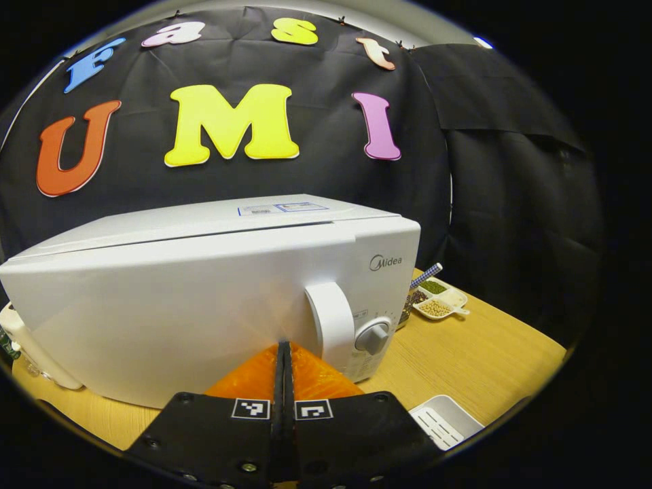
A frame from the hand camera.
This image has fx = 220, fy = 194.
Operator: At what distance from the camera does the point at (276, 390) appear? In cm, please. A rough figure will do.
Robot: 8 centimetres.
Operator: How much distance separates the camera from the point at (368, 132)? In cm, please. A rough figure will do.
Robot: 59 centimetres.
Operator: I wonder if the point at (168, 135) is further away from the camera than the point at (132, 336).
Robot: Yes.
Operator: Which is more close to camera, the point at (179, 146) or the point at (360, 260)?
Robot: The point at (360, 260).
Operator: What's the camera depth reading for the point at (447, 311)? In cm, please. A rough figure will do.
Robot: 37 centimetres.
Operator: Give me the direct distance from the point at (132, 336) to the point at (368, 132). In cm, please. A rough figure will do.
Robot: 73 centimetres.
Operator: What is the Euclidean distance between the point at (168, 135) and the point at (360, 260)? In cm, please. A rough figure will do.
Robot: 52 centimetres.
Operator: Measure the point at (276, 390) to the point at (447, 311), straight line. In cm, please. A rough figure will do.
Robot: 40 centimetres.
